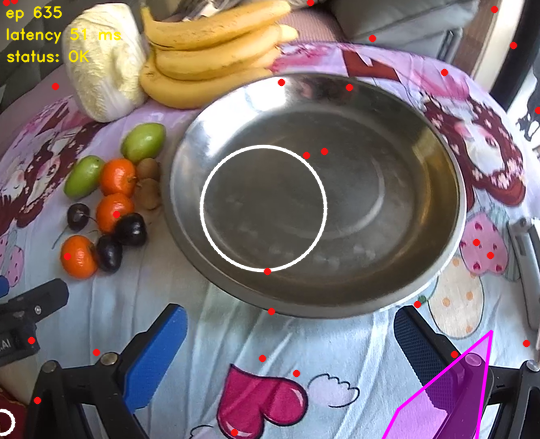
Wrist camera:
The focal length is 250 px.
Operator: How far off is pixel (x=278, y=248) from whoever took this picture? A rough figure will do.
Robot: roughly 0.17 metres
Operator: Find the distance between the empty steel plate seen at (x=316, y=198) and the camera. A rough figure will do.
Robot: roughly 0.19 metres
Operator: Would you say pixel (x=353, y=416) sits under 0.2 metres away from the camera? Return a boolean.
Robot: true
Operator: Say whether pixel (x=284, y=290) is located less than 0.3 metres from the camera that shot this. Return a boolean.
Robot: true
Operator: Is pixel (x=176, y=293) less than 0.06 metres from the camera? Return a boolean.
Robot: false
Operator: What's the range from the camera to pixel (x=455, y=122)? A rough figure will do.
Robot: roughly 0.22 metres
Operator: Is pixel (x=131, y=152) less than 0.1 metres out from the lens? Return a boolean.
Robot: false
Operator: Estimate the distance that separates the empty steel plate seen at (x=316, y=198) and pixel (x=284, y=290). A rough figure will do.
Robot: roughly 0.08 metres
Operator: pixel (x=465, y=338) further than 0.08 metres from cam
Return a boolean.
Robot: true
